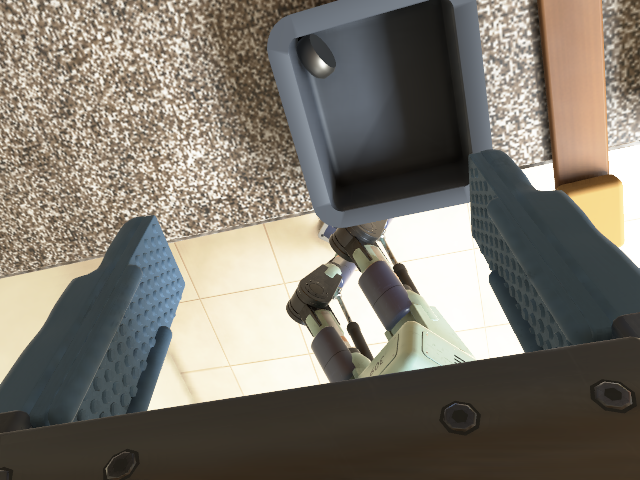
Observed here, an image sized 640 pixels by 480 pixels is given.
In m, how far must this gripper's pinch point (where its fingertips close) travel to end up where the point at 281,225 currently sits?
1.339

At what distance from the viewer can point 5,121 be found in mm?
413

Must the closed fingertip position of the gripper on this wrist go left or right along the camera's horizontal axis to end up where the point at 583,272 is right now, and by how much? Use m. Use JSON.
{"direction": "right", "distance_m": 0.049}

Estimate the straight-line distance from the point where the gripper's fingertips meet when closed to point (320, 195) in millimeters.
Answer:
209

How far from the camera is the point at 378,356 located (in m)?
0.707

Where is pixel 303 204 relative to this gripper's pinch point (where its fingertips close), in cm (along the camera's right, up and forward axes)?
(-1.3, 2.6, 27.3)

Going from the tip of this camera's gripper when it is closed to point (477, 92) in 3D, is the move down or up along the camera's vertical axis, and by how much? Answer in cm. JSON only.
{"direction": "up", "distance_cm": 9.1}

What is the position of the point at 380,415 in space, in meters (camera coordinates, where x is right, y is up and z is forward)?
(0.008, -0.022, 0.061)

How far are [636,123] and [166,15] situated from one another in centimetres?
36.3

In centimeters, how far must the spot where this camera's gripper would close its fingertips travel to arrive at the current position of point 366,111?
24.9

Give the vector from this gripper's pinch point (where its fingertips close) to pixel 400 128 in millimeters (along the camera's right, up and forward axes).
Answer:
(65, 83, 231)

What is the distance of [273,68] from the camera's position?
12.65 inches

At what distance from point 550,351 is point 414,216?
1396mm

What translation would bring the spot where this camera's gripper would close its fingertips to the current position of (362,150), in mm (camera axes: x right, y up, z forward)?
(36, 67, 242)

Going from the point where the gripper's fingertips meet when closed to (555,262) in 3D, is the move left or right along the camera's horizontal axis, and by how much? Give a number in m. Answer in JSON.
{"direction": "right", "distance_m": 0.047}

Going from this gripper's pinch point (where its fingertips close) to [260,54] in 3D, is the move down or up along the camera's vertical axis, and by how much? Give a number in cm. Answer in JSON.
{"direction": "up", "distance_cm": 13.5}

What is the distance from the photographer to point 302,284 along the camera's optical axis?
108.8 cm

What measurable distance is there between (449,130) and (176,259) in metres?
1.330

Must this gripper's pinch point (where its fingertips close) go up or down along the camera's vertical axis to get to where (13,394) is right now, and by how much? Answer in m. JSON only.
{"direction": "down", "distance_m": 0.034}

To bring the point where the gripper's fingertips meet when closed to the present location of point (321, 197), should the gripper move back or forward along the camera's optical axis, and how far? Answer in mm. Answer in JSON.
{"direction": "forward", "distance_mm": 208}
